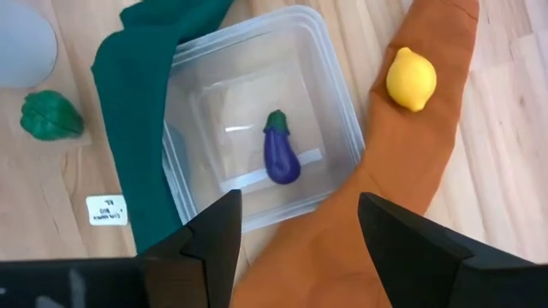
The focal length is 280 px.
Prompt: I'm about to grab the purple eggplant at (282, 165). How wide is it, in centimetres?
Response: around 2.7 centimetres

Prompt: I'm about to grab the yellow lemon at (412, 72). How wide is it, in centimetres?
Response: around 4.5 centimetres

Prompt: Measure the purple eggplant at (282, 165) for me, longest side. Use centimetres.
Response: around 7.1 centimetres

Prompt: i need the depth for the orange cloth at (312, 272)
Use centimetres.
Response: around 27.4 centimetres

